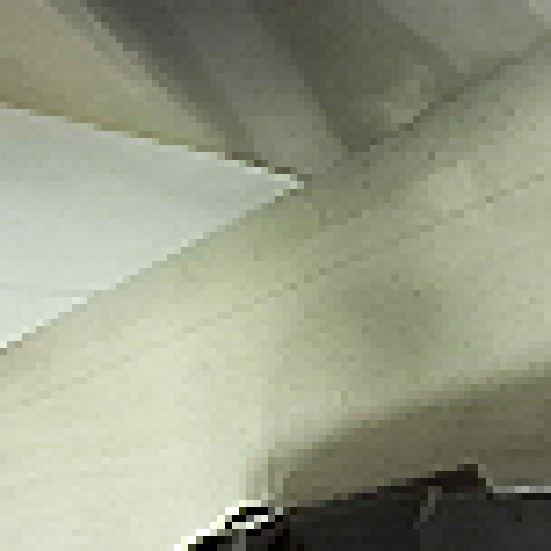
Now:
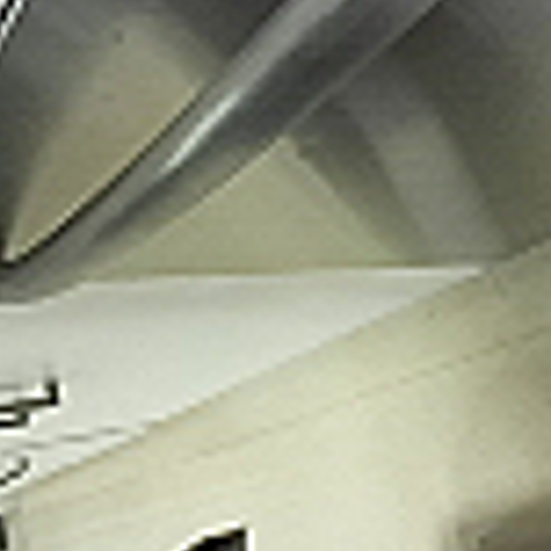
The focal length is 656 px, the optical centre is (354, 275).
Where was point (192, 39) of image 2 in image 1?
out of view
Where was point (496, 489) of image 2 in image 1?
[305, 422]
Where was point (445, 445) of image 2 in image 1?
[260, 380]
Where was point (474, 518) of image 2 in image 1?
[281, 454]
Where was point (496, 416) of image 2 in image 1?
[309, 347]
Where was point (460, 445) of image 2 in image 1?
[274, 379]
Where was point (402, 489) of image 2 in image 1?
[216, 428]
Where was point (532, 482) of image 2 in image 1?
[339, 412]
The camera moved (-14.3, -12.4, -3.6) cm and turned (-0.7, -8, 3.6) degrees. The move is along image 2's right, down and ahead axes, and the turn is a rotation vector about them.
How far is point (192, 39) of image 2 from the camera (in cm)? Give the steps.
Same point in image 1: out of view, so can't triangulate
Estimated depth ≈ 24.7 cm
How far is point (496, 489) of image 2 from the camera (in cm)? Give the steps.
Same point in image 1: (305, 422)
Lens distortion: small
Without the rotation = (305, 422) rotated by (0.7, 8, -3.6) degrees = (406, 414)
Shift in x = 406 - 496 = -90 px
Pixels from centre = 406 - 354 = 52 px
Depth = (focal length * move right - pixels from centre * move ahead) / shift = (656 * (-14.3) - 52 * (-3.6)) / (-90) = (-9380.8 - (-187.2)) / (-90) = -9193.6 / (-90) = 102.2 cm
